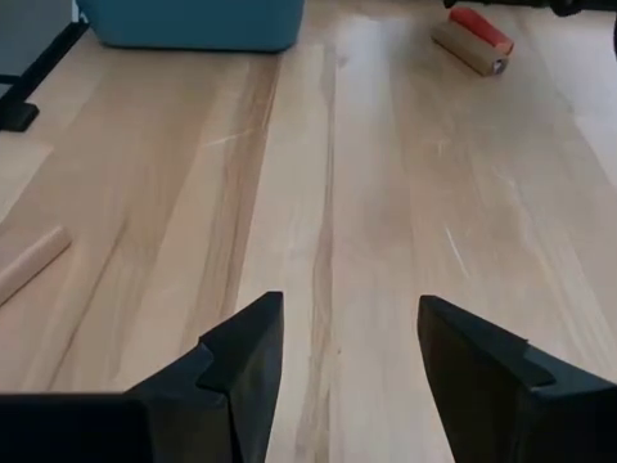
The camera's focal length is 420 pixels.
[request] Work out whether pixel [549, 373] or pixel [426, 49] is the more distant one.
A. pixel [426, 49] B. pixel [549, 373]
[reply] A
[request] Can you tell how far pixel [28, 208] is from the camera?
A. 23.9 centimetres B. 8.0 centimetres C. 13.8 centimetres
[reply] A
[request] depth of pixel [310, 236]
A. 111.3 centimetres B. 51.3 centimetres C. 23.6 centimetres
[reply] C
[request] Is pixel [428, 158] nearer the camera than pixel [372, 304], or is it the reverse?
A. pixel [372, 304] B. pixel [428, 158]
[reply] A
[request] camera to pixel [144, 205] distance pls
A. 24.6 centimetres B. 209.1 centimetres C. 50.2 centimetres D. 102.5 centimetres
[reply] A
